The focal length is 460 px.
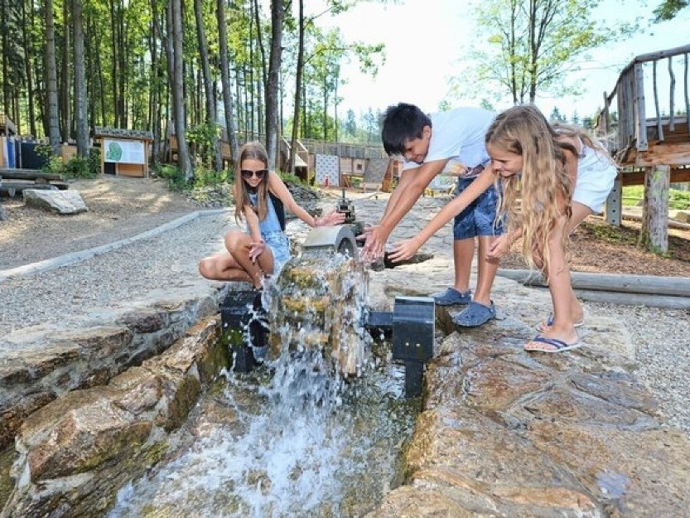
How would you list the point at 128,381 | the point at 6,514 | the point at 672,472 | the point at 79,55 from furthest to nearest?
1. the point at 79,55
2. the point at 128,381
3. the point at 6,514
4. the point at 672,472

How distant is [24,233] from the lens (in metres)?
7.13

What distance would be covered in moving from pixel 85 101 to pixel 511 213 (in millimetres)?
13829

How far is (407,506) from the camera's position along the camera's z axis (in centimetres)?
113

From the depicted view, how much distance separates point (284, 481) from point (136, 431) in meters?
0.66

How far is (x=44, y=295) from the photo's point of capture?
11.8ft

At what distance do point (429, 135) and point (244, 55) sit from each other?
71.5 feet

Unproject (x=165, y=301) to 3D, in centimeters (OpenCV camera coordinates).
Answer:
(-115, 27, 298)

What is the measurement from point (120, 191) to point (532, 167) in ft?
36.4

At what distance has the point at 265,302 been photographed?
8.22 feet

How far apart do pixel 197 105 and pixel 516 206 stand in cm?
2367

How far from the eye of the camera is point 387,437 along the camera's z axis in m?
2.10

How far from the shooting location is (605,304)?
4.22m

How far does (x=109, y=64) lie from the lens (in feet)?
84.5

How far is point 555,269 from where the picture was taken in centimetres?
233

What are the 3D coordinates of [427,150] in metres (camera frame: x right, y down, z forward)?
(0.47, -0.62, 2.67)

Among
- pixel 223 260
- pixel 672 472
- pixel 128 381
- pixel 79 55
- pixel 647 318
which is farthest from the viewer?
pixel 79 55

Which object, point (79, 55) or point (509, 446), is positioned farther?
point (79, 55)

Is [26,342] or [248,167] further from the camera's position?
[248,167]

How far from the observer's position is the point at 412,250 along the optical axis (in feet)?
7.80

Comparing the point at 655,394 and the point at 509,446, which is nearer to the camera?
the point at 509,446

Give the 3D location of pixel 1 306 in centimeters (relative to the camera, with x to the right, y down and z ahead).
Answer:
(-240, 33, 325)

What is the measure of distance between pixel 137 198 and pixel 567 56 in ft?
54.6
